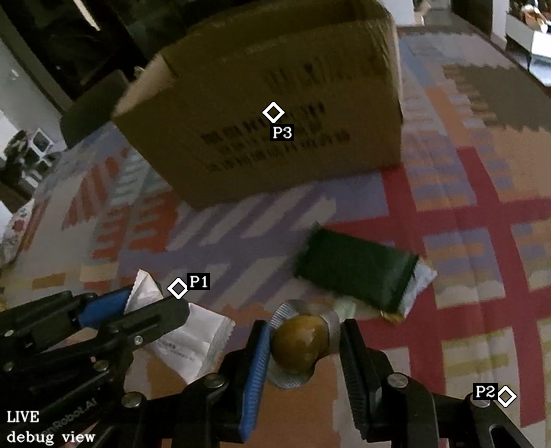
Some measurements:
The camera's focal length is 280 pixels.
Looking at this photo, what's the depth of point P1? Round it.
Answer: 27 centimeters.
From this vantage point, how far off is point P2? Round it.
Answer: 12 centimeters.
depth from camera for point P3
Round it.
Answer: 20 centimeters.
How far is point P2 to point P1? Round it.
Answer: 30 centimeters.
